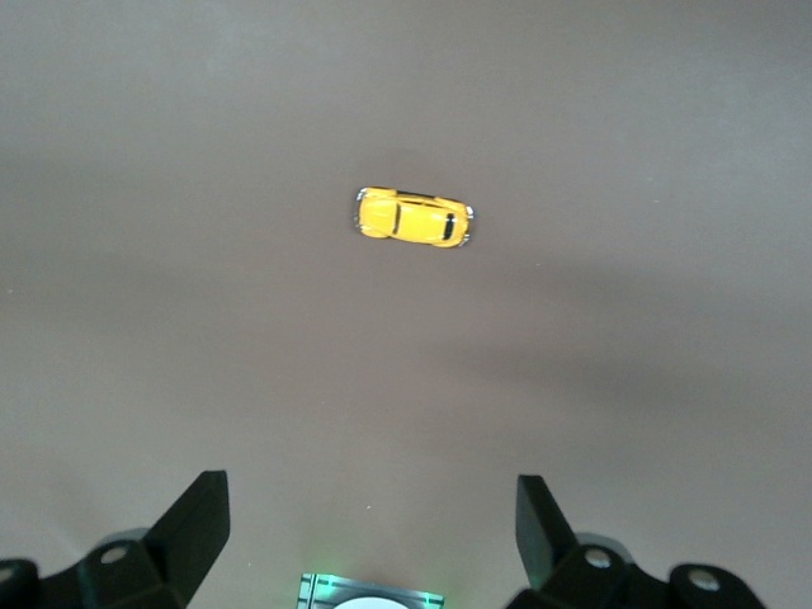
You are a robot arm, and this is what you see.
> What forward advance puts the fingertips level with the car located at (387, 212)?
31.3 cm.
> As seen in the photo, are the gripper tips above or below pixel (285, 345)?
Below.
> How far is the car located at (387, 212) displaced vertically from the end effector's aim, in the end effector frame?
Up: 11.3 cm.
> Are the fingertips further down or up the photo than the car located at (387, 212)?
Down.
